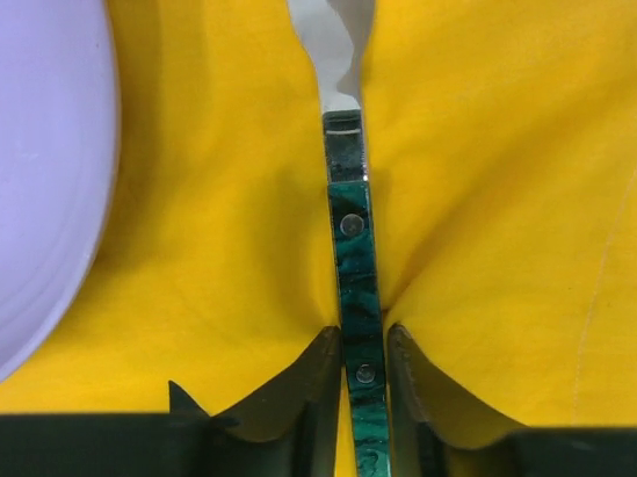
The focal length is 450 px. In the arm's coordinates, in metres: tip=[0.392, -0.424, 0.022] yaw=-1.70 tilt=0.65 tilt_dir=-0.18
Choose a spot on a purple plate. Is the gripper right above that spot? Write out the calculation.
Purple plate: pixel (49, 60)
Spot straight below the gripper: (363, 337)
Gap right in the picture ≈ -0.084 m
Gap up in the picture ≈ 0.082 m
Picture right, in the arm's axes = (cos(yaw), sin(yaw)) = (cos(-1.70), sin(-1.70)) = (-0.129, -0.992)
Picture up, in the arm's axes = (-sin(yaw), cos(yaw)) = (0.992, -0.129)
Move = gap right × picture right + gap up × picture up = -0.084 × (-0.129, -0.992) + 0.082 × (0.992, -0.129) = (0.092, 0.073) m
Goal = tip + move = (0.392, -0.424) + (0.092, 0.073) = (0.484, -0.351) m
Distance to move = √(0.092² + 0.073²) = 0.117 m
Lined up (within 0.02 m)? 0.117 ≥ 0.02, so no
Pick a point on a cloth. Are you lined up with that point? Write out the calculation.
Cloth: pixel (547, 136)
Spot straight below the gripper: (363, 337)
Gap right in the picture ≈ 0.052 m
Gap up in the picture ≈ 0.062 m
Picture right, in the arm's axes = (cos(yaw), sin(yaw)) = (cos(-1.70), sin(-1.70)) = (-0.129, -0.992)
Picture up, in the arm's axes = (-sin(yaw), cos(yaw)) = (0.992, -0.129)
Move = gap right × picture right + gap up × picture up = 0.052 × (-0.129, -0.992) + 0.062 × (0.992, -0.129) = (0.055, -0.060) m
Goal = tip + move = (0.392, -0.424) + (0.055, -0.060) = (0.447, -0.484) m
Distance to move = √(0.055² + (-0.060)²) = 0.081 m
Lined up (within 0.02 m)? 0.081 ≥ 0.02, so no
